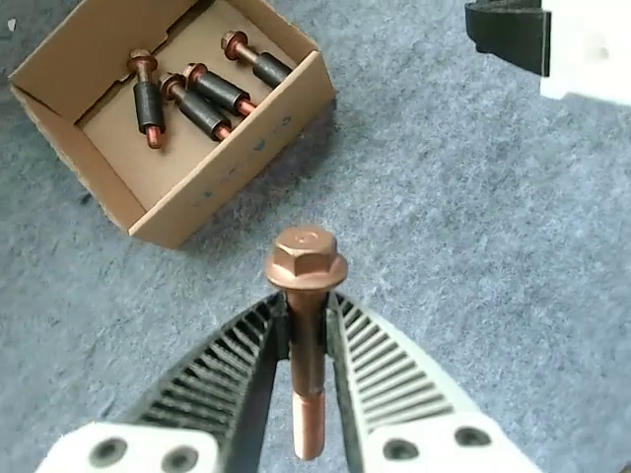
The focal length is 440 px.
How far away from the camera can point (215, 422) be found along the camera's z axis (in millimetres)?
83

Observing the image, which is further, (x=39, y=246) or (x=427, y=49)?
(x=39, y=246)

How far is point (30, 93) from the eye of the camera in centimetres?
30.2

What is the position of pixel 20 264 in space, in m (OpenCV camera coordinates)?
(-0.217, 0.021, 0.328)

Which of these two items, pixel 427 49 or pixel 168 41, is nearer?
pixel 427 49

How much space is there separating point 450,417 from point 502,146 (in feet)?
0.74

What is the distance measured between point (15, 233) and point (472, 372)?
333 mm

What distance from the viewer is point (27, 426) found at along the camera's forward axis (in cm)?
30.1

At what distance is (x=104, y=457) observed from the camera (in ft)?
0.24

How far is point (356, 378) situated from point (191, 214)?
0.21 meters

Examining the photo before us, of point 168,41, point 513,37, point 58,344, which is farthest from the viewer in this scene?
point 168,41

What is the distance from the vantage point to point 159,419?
0.268 feet

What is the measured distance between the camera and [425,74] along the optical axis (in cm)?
28.5

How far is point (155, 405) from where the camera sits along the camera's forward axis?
0.08 meters

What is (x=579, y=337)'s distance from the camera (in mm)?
240

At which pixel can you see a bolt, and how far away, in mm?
(308, 265), 103 mm

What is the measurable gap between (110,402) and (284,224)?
0.16m

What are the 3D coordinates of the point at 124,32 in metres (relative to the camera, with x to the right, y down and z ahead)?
(-0.133, -0.142, 0.311)
